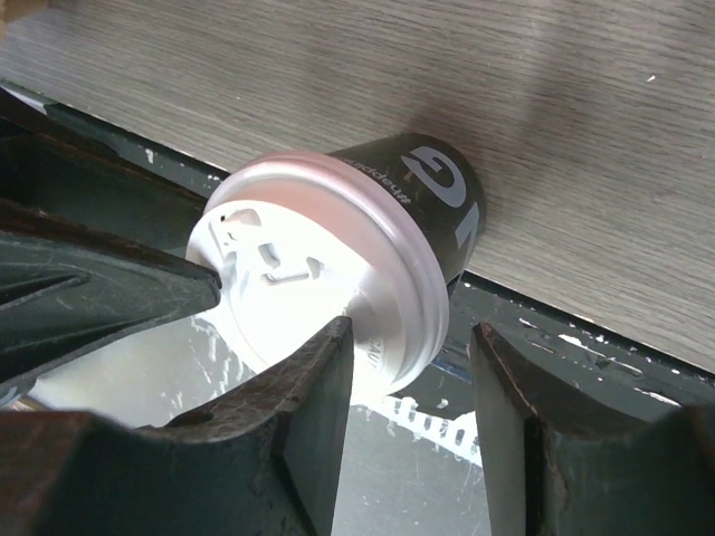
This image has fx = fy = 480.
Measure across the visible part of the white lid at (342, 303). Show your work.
Actual span ≈ 8.4 cm
Edges: (222, 183), (416, 377)
Span in the image = √((416 − 222)² + (377 − 183)²) = 274 px
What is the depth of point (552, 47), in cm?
18.1
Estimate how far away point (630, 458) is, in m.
0.044
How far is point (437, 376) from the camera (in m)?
0.286
